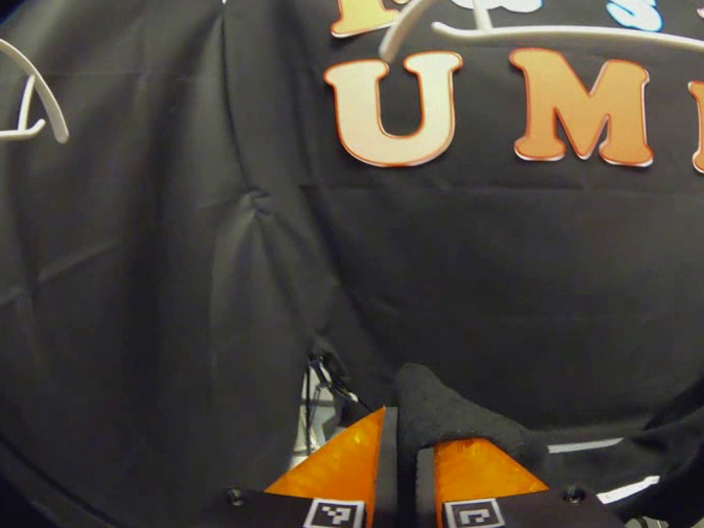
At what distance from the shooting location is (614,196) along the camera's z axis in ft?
1.96

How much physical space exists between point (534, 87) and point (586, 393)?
1004 mm

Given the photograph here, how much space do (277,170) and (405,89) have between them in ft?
1.29

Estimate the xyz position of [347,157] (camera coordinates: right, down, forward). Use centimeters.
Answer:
(-1.7, -29.8, 78.9)

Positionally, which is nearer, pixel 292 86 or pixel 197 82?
pixel 197 82

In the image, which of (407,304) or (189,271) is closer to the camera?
(189,271)

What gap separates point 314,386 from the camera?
40.99 inches

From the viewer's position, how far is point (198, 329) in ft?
2.20

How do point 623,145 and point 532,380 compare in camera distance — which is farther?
point 532,380

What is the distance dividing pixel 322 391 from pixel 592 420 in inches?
37.18

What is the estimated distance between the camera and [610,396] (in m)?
0.74

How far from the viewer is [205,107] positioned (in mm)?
680

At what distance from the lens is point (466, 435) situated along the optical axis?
105mm

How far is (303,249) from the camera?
890 mm

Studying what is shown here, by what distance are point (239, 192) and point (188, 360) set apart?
46.4 centimetres

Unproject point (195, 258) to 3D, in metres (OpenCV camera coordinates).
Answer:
(-0.346, -0.011, 0.677)

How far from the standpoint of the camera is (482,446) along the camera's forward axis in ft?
0.31
